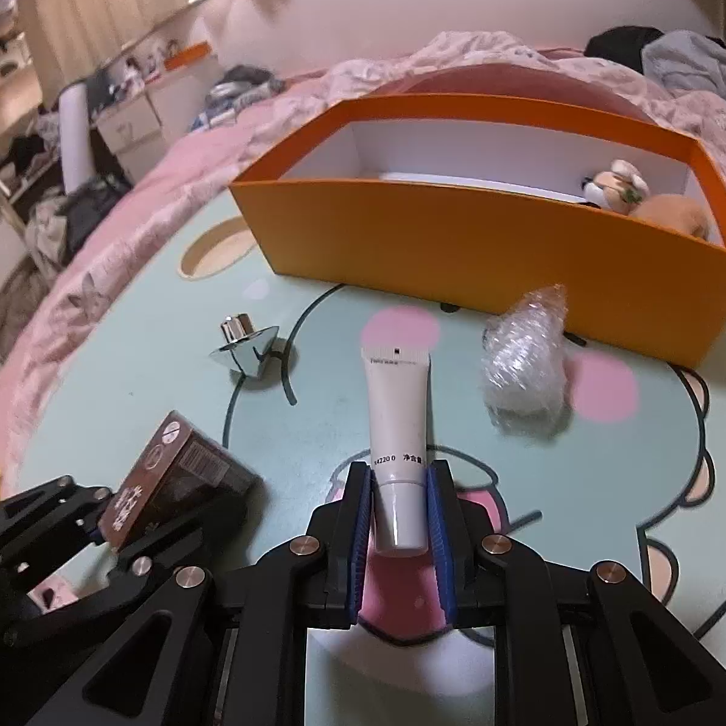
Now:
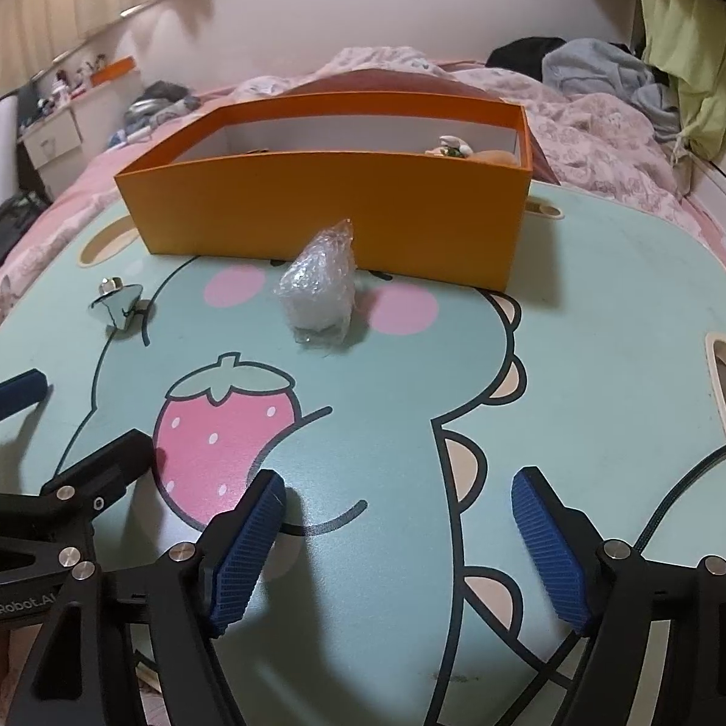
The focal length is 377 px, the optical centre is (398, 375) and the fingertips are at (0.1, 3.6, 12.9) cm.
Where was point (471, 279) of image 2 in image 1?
[666, 353]
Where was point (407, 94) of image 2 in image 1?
[563, 106]
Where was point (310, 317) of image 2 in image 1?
[518, 400]
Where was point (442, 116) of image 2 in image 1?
[602, 136]
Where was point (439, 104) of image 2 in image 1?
[600, 122]
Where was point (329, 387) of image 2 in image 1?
[537, 485]
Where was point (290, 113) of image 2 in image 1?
[422, 114]
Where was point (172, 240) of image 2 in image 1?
[304, 263]
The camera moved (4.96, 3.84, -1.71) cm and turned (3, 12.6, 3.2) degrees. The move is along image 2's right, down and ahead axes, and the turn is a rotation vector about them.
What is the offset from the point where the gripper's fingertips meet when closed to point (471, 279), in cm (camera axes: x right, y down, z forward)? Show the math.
Match in image 1: (666, 353)
Lens distortion: too large to triangulate
Estimated depth ≈ 17.2 cm
Right of the camera ≈ 3.4 cm
Down from the camera ≈ -4.6 cm
From the fingertips = (right, down, depth) - fingertips = (3.4, -4.6, 17.2) - (0.1, 3.6, 12.9) = (3.3, -8.2, 4.3) cm
Would the fingertips close on that exact spot? no
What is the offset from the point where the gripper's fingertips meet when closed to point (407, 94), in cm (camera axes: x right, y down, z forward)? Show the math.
Match in image 1: (563, 106)
Lens distortion: too large to triangulate
Estimated depth ≈ 20.0 cm
Right of the camera ≈ 0.6 cm
Down from the camera ≈ -18.8 cm
From the fingertips = (right, down, depth) - fingertips = (0.6, -18.8, 20.0) - (0.1, 3.6, 12.9) = (0.5, -22.4, 7.1) cm
Would the fingertips close on that exact spot? no
